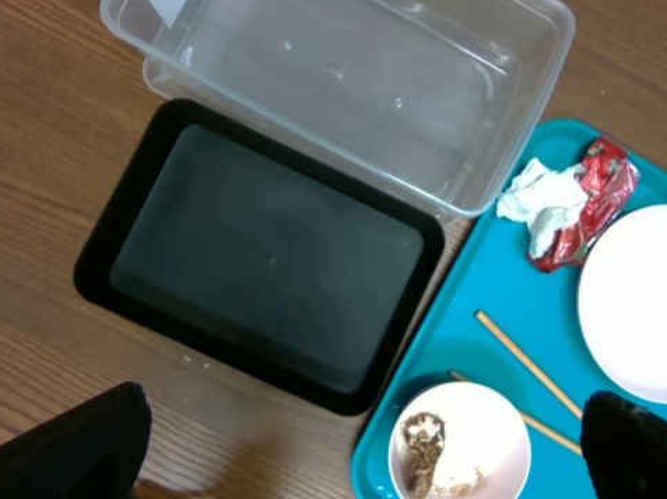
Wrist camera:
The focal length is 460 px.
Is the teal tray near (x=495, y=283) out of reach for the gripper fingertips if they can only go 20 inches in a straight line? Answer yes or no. No
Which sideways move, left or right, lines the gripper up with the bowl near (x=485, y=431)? Right
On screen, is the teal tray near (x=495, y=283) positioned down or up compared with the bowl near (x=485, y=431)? Up
